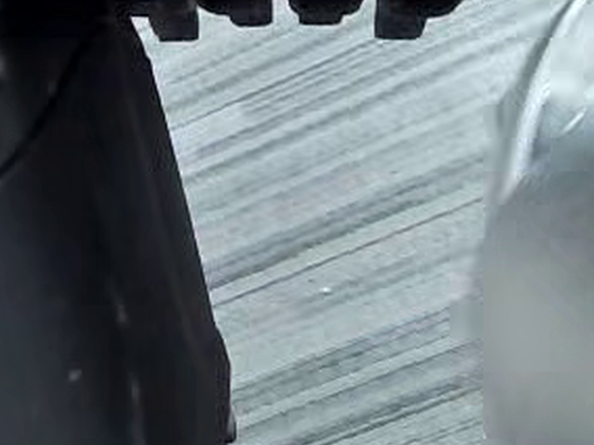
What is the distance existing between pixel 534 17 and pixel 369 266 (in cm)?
27.6

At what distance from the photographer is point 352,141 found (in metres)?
0.61

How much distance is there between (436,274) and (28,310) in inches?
21.99

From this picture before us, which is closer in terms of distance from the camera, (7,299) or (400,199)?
(7,299)

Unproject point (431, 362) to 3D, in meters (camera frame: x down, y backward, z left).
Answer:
(0.119, -0.578, -0.114)

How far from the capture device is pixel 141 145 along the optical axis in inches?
2.47

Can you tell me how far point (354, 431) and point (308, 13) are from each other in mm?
538

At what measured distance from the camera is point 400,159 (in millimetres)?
604

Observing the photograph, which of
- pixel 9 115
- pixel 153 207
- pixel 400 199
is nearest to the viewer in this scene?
pixel 9 115

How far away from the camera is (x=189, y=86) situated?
2.157ft

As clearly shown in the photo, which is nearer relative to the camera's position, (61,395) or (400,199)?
(61,395)

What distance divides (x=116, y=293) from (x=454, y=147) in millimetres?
569

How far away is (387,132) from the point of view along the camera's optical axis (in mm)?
610

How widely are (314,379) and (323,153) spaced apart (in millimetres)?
209

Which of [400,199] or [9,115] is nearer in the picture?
[9,115]

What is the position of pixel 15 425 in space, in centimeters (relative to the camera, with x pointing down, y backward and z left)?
(1.5, -4.8, 2.1)

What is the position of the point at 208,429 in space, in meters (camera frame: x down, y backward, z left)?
(0.023, -0.073, 0.010)

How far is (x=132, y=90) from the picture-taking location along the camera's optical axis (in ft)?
0.20

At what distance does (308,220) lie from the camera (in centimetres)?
61.5

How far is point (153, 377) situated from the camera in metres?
0.06

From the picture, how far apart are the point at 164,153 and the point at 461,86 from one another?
1.857ft

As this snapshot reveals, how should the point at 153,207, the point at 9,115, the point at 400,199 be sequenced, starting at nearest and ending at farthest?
1. the point at 9,115
2. the point at 153,207
3. the point at 400,199

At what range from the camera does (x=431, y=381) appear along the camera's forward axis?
1.891 ft
